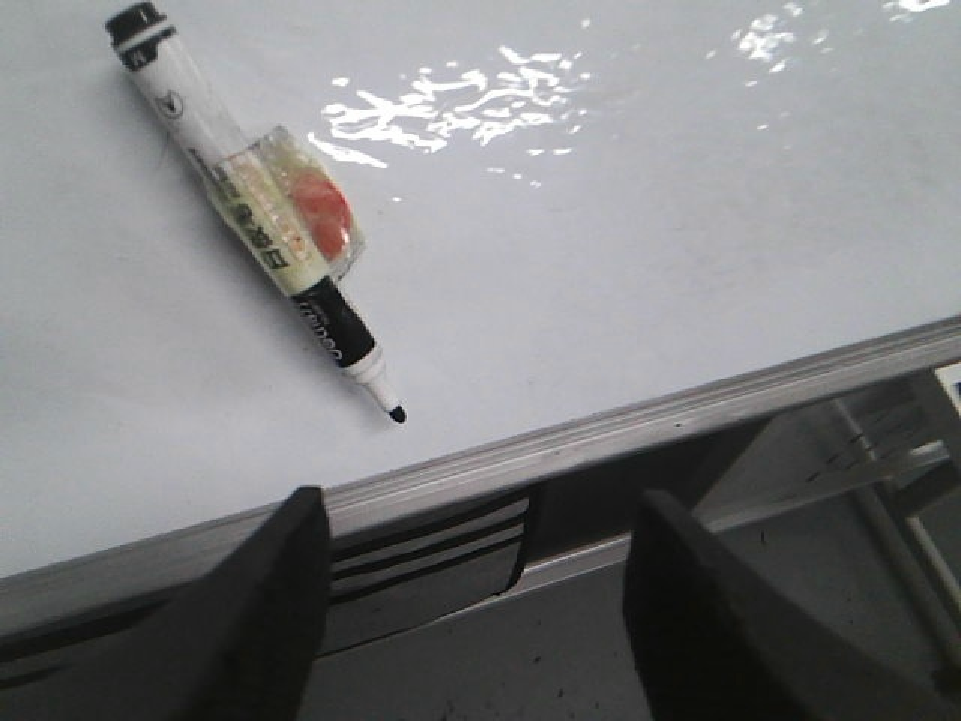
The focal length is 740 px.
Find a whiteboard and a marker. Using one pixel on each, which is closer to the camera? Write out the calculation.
Whiteboard: pixel (622, 203), depth ≈ 25.1 cm
Marker: pixel (245, 194), depth ≈ 19.1 cm
Compare the depths: 19.1 < 25.1
Closer to the camera: marker
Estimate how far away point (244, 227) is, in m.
0.20
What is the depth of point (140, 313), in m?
0.22
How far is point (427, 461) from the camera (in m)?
0.26
